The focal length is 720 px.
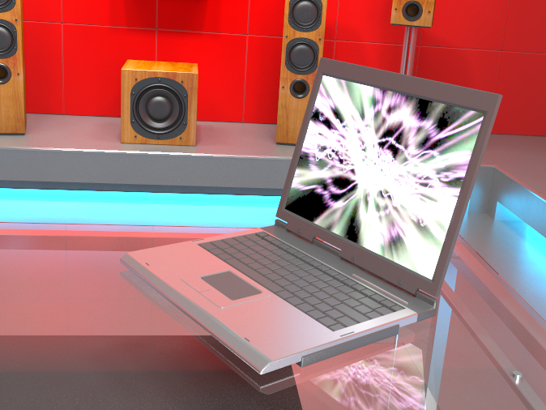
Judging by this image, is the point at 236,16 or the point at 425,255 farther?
the point at 236,16

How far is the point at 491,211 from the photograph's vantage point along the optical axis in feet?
11.7

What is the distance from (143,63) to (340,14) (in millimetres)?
1165

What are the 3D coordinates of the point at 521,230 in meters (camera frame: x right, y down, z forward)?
(1.19, 0.12, 3.41)

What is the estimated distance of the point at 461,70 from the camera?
4.19 meters

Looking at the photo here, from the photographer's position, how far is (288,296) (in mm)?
901

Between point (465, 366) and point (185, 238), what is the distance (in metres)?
0.49

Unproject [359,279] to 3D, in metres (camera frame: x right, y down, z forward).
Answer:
(0.12, 0.10, 0.96)

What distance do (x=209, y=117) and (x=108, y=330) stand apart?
3.35 meters

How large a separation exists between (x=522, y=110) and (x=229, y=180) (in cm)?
198

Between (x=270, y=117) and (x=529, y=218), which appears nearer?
(x=529, y=218)

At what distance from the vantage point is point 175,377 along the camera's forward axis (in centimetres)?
75

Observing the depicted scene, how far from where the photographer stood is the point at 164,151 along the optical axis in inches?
134

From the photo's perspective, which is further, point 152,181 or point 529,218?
point 152,181

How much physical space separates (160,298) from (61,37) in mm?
3304

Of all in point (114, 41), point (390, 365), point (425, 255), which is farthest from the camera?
point (114, 41)

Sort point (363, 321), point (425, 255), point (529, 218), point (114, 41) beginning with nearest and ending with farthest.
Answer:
1. point (363, 321)
2. point (425, 255)
3. point (529, 218)
4. point (114, 41)

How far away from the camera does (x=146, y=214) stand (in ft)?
10.8

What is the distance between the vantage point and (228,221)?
3268 mm

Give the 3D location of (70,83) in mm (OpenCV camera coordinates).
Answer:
(-1112, -672, 3977)

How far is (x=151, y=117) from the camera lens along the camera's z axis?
11.4 ft

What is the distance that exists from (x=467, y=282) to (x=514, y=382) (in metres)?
0.26

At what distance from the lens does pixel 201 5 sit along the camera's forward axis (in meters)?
3.92
